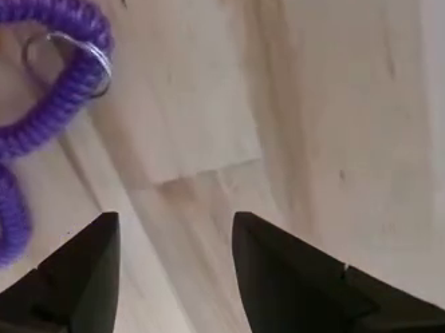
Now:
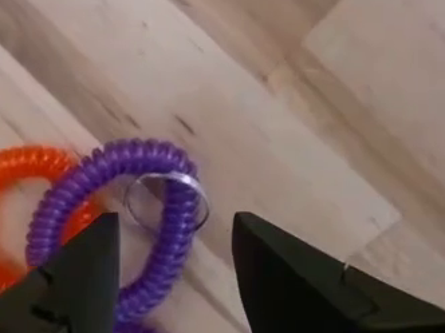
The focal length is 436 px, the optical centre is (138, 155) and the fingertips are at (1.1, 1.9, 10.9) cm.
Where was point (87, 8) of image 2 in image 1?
out of view
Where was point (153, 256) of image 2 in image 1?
[35, 111]
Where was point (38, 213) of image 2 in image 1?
out of view
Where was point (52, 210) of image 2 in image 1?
out of view
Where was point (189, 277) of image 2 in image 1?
[62, 141]
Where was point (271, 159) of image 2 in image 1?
[187, 66]
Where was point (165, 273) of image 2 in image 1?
[41, 132]
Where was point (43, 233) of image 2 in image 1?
out of view
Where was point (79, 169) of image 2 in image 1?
out of view
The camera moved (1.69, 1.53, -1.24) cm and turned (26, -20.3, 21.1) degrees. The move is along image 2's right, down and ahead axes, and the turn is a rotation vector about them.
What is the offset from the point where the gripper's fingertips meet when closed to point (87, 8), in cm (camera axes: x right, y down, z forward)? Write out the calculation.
Same point in image 1: out of view, so can't triangulate
Depth by eye ≈ 13.2 cm
Right of the camera = (x − centre x) × depth ÷ focal length = (87 − 138) × 13.2 ÷ 436 = -1.5 cm
Down from the camera = (y − centre y) × depth ÷ focal length = (8 − 155) × 13.2 ÷ 436 = -4.5 cm
From the fingertips = (right, down, depth) − fingertips = (-1.5, -4.5, 13.2) − (1.1, 1.9, 10.9) = (-2.6, -6.4, 2.3) cm
Between the fingers? no
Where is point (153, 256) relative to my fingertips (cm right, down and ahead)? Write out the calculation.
Same point in image 1: (35, 111)
Lens distortion: small
Without the rotation = (35, 111) rotated by (-26, 20.3, -21.1) degrees = (218, 326)
Shift in y = 326 − 256 = 70 px
Pixels from centre = 326 − 155 = 171 px
Depth = (focal length × move down − pixels from centre × move ahead) ÷ shift = (436 × 1.53 − 171 × (-1.24)) ÷ 70 = (667.08 − (-212.04)) ÷ 70 = 879.12 ÷ 70 = 12.6 cm
Right of the camera = (x − centre x) × depth ÷ focal length = (153 − 138) × 12.6 ÷ 436 = 0.4 cm
Down from the camera = (y − centre y) × depth ÷ focal length = (256 − 155) × 12.6 ÷ 436 = 2.9 cm
From the fingertips = (right, down, depth) − fingertips = (0.4, 2.9, 12.6) − (1.1, 1.9, 10.9) = (-0.7, 1.0, 1.7) cm
Between the fingers? maybe
